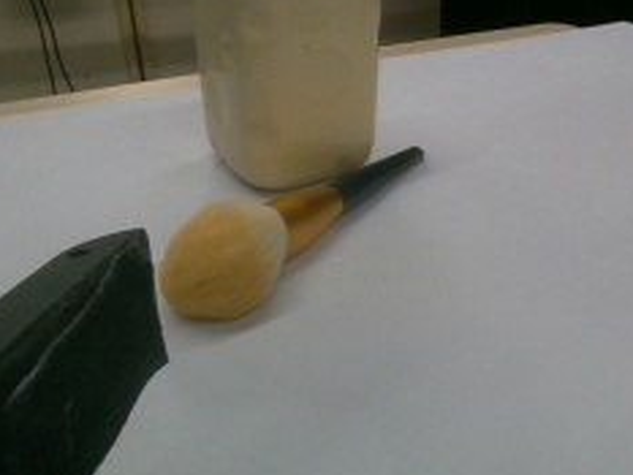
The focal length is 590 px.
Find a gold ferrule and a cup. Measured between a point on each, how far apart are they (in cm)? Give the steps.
Gold ferrule: at (308, 207), depth ~ 27.1 cm
Cup: at (283, 9), depth ~ 27.1 cm
Difference in the image plane ~ 9.2 cm
Depth difference = 27.1 - 27.1 = 0.0 cm
Straight-line distance = sqrt(difference in the image plane**2 + depth difference**2) = sqrt(9.2**2 + 0.0**2) = 9.2 cm
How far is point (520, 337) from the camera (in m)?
0.232
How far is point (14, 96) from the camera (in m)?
1.339
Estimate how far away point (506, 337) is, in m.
0.232
